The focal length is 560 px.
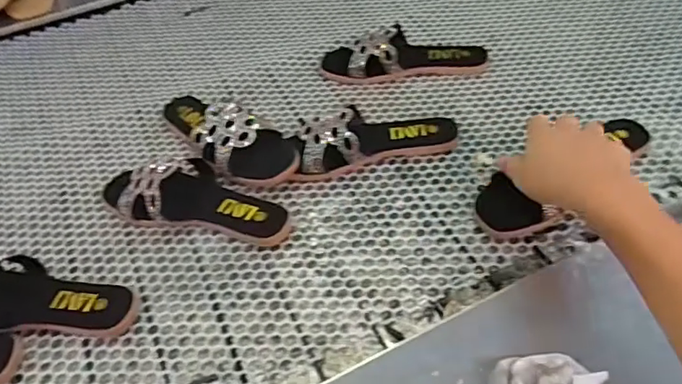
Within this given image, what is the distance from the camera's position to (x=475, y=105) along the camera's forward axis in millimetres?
763

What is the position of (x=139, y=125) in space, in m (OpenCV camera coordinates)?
(-0.286, -0.095, 0.801)

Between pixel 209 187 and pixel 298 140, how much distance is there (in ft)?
0.405

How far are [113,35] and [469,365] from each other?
0.805m

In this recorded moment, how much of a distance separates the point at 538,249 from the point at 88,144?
0.607 meters

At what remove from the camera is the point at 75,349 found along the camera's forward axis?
56.5 centimetres

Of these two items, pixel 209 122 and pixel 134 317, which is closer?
pixel 134 317

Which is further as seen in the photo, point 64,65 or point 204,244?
point 64,65

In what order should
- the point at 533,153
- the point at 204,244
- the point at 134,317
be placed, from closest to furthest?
the point at 533,153 < the point at 134,317 < the point at 204,244

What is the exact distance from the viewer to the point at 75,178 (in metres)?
0.741

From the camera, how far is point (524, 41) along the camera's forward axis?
85.8 cm

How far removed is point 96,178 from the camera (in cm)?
73.8

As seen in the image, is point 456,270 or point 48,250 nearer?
point 456,270

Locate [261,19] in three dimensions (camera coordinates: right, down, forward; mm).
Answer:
(-135, -295, 962)

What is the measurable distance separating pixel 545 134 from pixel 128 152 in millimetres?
537

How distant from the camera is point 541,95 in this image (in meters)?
0.762

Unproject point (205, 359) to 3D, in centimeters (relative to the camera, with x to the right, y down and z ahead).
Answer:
(-13.1, 16.2, 54.3)

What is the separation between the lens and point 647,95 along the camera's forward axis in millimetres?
736

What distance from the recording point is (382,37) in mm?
807

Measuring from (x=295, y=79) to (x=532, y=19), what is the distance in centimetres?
39.2

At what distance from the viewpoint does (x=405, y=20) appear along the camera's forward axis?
0.923 metres

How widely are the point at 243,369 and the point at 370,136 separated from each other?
1.071ft

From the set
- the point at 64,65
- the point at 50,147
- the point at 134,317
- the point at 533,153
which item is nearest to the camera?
the point at 533,153
